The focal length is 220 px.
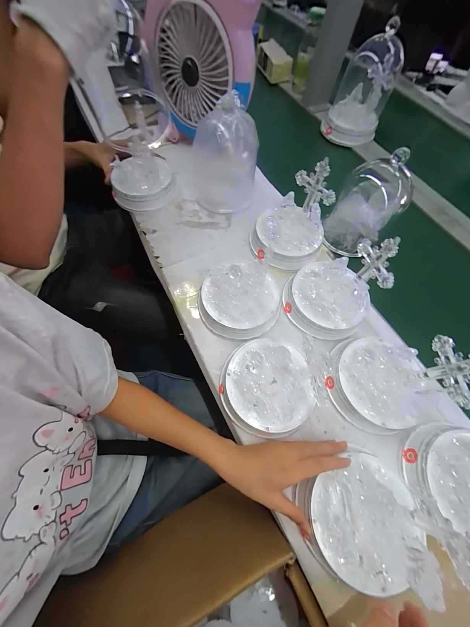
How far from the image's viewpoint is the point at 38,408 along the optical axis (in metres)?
0.21

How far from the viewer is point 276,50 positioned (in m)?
0.72

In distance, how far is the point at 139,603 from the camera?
27.3cm

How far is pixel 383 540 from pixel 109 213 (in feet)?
3.19

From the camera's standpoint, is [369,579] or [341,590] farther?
[341,590]

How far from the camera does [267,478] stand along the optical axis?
26.8cm

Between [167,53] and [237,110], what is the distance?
0.925 ft

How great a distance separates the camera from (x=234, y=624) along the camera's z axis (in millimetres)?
415

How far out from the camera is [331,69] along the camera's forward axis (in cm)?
70.5

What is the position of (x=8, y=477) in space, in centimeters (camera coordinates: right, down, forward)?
(-22.1, 16.0, 20.2)

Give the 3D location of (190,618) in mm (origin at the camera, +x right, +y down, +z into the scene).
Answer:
(-51, 348, 239)

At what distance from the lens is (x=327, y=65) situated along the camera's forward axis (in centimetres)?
69.2

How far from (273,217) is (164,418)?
16.47 inches

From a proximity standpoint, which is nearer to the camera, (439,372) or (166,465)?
(439,372)

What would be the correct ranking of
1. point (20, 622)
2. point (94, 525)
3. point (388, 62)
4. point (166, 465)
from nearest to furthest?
point (20, 622)
point (94, 525)
point (166, 465)
point (388, 62)

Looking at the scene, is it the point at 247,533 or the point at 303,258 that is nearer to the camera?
the point at 247,533

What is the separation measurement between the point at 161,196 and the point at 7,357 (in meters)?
0.42

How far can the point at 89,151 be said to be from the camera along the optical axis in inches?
20.35

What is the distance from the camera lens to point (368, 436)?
0.34 meters

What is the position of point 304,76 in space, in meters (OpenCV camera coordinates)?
(0.211, -0.732, 0.732)

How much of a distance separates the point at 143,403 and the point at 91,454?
9.6cm

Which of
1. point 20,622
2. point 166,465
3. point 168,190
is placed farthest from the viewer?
point 168,190

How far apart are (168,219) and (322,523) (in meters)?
0.58
